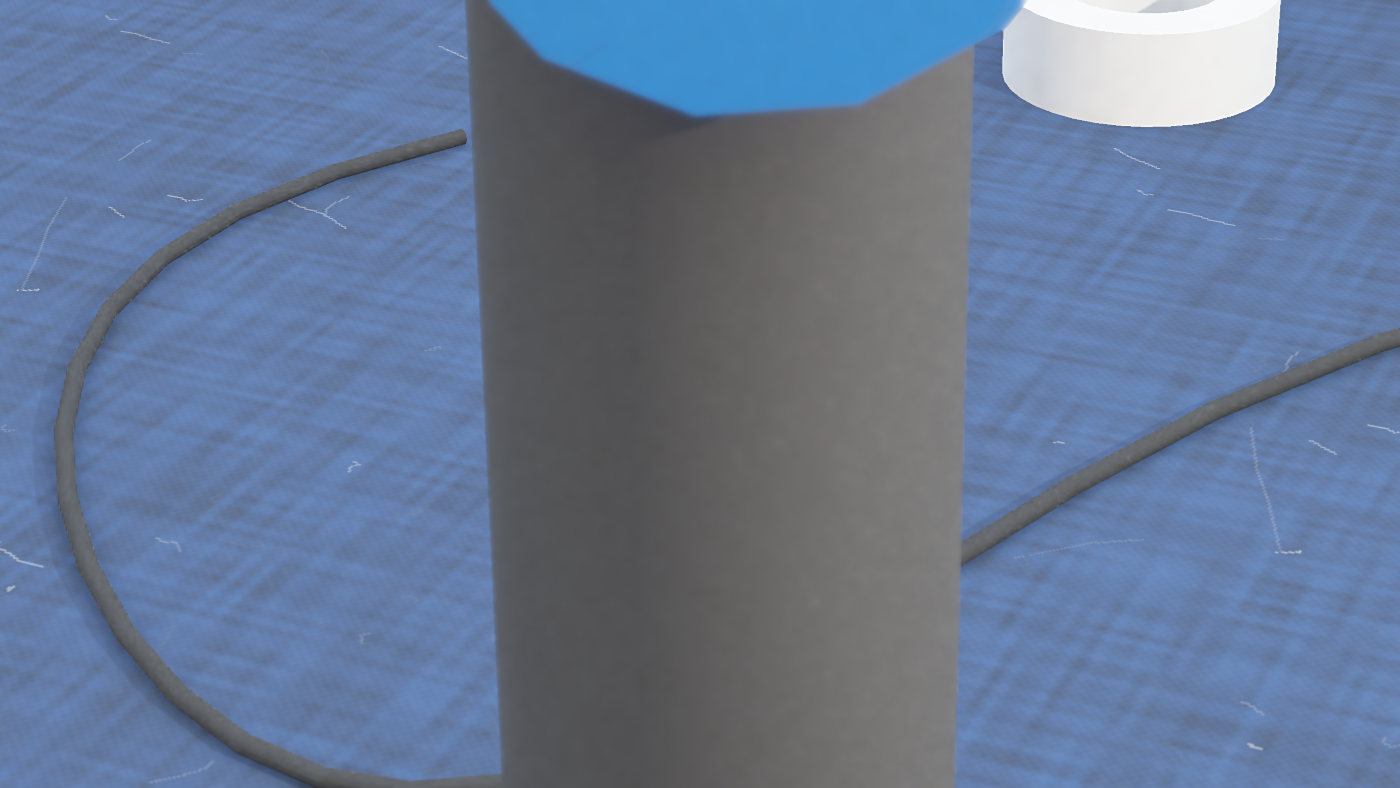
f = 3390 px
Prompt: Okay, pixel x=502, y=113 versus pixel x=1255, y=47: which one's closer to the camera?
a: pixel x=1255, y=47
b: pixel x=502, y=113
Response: b

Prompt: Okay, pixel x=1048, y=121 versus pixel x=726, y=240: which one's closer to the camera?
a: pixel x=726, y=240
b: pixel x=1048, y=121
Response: a

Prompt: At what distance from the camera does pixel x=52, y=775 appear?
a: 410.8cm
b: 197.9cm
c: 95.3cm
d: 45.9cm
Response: d

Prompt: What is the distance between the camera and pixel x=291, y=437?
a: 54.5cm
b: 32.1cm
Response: a

